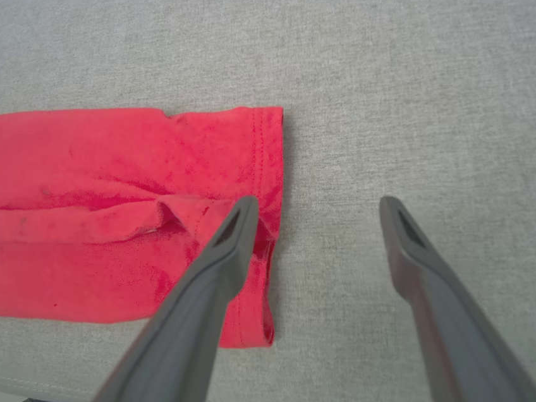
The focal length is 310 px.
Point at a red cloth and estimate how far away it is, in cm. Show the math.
Location: (73, 200)
Edges: (97, 110), (97, 322)
Apparent size = 322 - 110 = 212 px
Real size ~ 13.5 cm
Depth = focal length * real size / apparent size = 310 * 13.5 / 212 = 19.7 cm
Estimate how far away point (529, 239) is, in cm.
14.7
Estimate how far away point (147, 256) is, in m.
0.180
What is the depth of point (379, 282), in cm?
15.9
